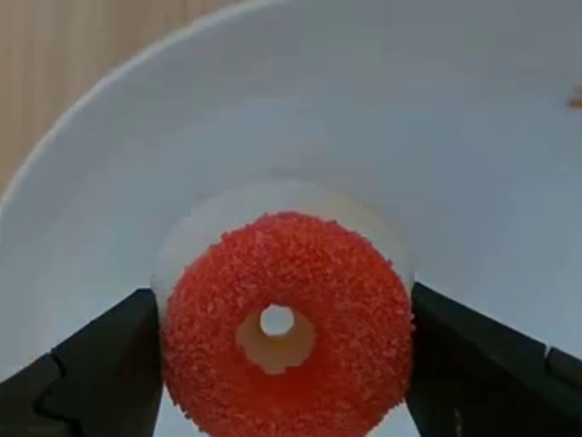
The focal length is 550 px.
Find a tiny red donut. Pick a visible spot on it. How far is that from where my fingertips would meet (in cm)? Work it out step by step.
Where the fingertips would meet: at (273, 298), depth ≈ 11.0 cm
Tiny red donut: at (295, 263), depth ≈ 8.8 cm
Forward = object depth - fingertip depth = 8.8 - 11.0 = -2.2 cm
Right of the fingertips ≈ 0.2 cm
Down from the fingertips ≈ -0.9 cm
Total distance = √(forward² + right² + down²) = √((-2.2)² + 0.2² + (-0.9)²) = 2.4 cm
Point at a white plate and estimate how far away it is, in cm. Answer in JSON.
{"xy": [378, 85], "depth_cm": 10.7}
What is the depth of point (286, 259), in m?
0.088
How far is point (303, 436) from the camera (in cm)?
9.0
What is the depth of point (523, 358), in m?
0.072
